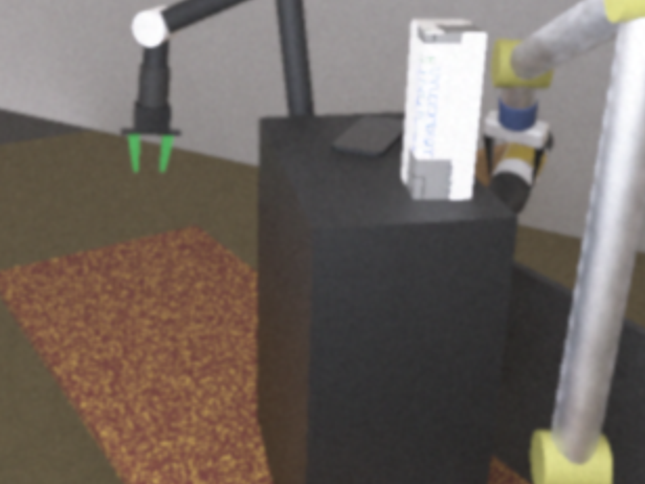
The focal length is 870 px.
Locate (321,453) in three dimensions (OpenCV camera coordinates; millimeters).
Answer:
(-2, 251, 1078)

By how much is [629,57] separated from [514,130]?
55.2cm

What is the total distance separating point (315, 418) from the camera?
1.054 m

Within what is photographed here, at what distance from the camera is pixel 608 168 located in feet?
3.234

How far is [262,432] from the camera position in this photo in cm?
146.9

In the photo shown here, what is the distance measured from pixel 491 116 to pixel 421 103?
0.559 meters

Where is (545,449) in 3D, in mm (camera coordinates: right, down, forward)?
(292, 269, 1187)

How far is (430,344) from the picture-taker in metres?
1.046

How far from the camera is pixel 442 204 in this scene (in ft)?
3.364

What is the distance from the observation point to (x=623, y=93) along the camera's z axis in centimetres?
94.0

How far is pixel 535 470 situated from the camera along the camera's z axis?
4.050ft

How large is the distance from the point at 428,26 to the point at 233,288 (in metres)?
1.075

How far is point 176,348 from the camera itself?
1719 millimetres

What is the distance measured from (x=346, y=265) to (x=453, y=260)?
12.6cm
